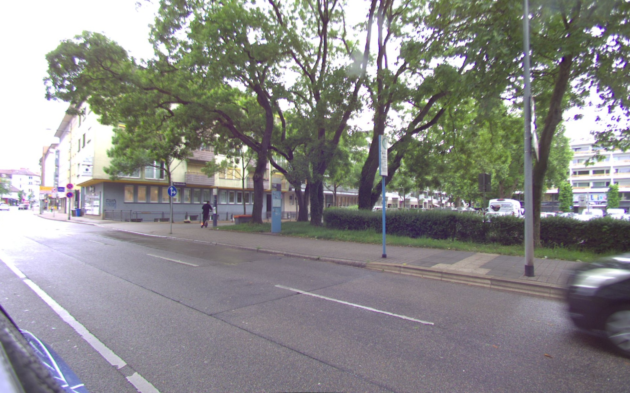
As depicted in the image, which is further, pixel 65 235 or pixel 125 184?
pixel 125 184

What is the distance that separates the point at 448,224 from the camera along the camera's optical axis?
13507mm

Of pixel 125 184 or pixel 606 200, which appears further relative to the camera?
pixel 606 200

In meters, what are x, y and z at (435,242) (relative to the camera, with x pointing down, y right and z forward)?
(1.67, 4.58, 11.92)

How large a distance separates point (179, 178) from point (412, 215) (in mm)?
29840

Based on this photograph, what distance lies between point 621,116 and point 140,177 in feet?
118

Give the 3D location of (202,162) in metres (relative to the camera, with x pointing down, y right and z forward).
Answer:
(-3.79, -12.98, 39.38)

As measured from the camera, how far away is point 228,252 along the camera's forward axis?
456 inches

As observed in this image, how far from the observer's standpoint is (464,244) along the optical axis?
37.8 ft

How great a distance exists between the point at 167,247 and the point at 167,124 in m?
14.5

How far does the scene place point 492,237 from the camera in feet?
40.7

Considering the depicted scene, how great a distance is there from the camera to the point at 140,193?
34935 mm

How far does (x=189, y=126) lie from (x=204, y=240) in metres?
12.0

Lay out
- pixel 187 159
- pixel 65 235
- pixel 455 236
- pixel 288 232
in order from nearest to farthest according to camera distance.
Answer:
pixel 455 236 < pixel 288 232 < pixel 65 235 < pixel 187 159

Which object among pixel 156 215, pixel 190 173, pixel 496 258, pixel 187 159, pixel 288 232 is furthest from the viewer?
pixel 190 173

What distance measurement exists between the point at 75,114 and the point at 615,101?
2274 cm

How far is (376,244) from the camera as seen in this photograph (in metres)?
12.2

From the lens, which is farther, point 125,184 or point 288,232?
point 125,184

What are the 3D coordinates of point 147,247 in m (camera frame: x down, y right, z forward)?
(1.93, -6.26, 12.57)

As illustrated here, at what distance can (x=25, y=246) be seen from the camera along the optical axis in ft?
39.0

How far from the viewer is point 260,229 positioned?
58.6ft

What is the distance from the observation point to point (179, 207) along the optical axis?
38064 mm

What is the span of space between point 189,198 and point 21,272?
33.3 m
